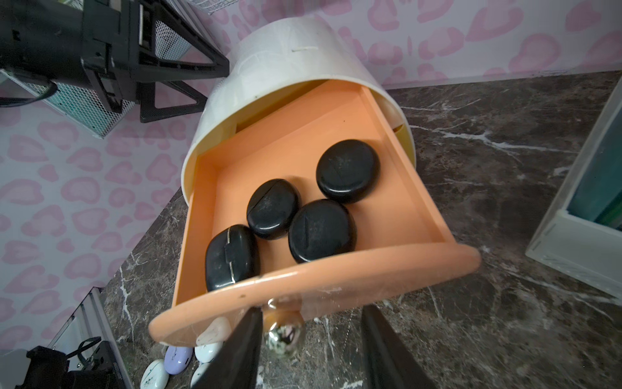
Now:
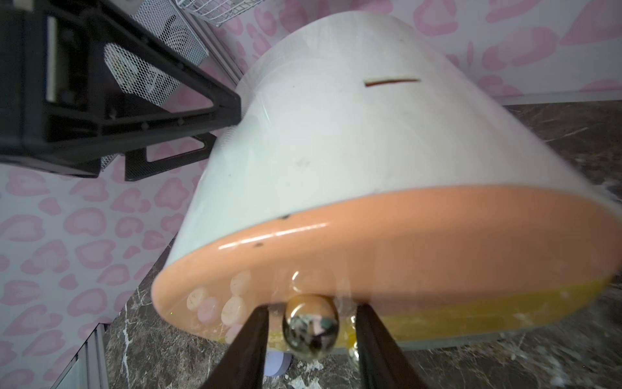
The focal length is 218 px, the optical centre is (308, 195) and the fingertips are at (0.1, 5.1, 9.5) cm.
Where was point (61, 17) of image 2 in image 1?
[144, 5]
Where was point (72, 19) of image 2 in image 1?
[148, 6]
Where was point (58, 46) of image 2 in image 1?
[143, 19]
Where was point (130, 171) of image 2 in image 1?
[144, 113]
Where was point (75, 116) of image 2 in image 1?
[149, 54]
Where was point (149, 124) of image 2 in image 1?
[181, 66]
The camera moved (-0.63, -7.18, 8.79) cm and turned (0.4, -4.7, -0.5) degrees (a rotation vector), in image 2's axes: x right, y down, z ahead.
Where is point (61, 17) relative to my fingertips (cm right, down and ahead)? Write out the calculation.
In image 1: (144, 5)
Lens distortion: small
Without the rotation = (144, 5) rotated by (-0.4, 4.7, 0.5) degrees = (173, 17)
Parallax in x = 173 - 61 = 112 px
Pixels from centre = 173 - 308 = -135 px
Depth = (focal length * move right - pixels from centre * move ahead) / parallax = (218 * (-0.63) - (-135) * 8.79) / 112 = (-137.34 - (-1186.65)) / 112 = 1049.31 / 112 = 9.4 cm
Right of the camera ≈ -10.7 cm
Down from the camera ≈ -7.1 cm
Offset = (right, down, depth) - fingertips = (-10.7, -7.1, 9.4) - (0.1, 5.1, 9.5) = (-10.8, -12.2, -0.1) cm
If I closed now, would that point be between the fingertips? no
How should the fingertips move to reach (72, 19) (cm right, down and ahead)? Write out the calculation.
In image 1: (148, 6)
Lens distortion: small
Without the rotation = (148, 6) rotated by (-0.4, 4.7, 0.5) degrees = (176, 17)
Parallax in x = 176 - 72 = 104 px
Pixels from centre = 176 - 308 = -132 px
Depth = (focal length * move right - pixels from centre * move ahead) / parallax = (218 * (-0.63) - (-132) * 8.79) / 104 = (-137.34 - (-1160.28)) / 104 = 1022.94 / 104 = 9.8 cm
Right of the camera ≈ -10.6 cm
Down from the camera ≈ -7.4 cm
Offset = (right, down, depth) - fingertips = (-10.6, -7.4, 9.8) - (0.1, 5.1, 9.5) = (-10.7, -12.5, 0.3) cm
If I closed now, would that point be between the fingertips? no
